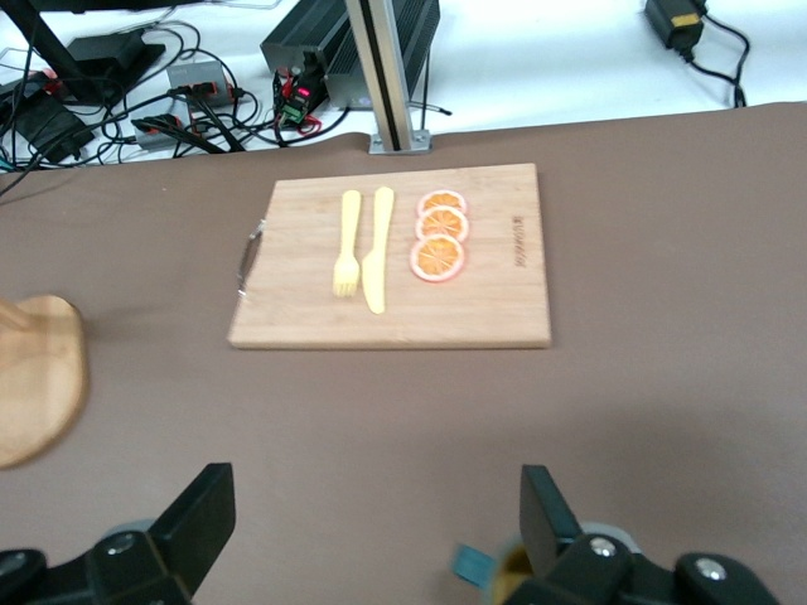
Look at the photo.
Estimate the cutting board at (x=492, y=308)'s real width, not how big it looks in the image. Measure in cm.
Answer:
32.5
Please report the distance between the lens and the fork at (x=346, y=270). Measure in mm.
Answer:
531
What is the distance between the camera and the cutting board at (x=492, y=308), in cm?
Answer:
48.4
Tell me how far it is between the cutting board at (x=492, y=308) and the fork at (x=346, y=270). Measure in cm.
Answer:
16.3
